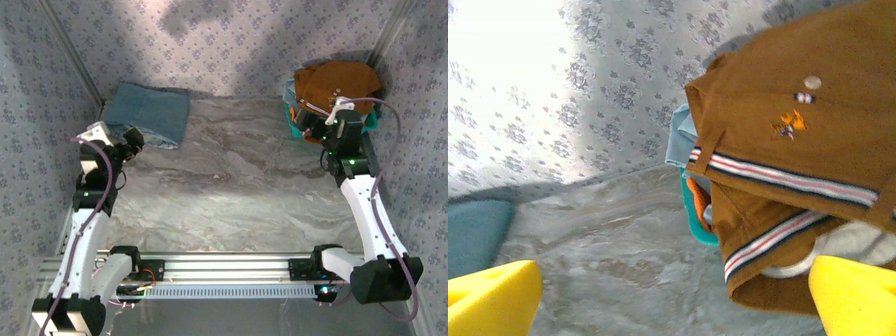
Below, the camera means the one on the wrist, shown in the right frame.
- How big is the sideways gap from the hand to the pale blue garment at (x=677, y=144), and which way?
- Right by 0.8 centimetres
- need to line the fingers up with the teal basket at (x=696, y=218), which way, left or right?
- Right
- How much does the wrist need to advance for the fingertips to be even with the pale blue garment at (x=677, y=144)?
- ~31.8 centimetres
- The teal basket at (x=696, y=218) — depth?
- ~34.8 centimetres
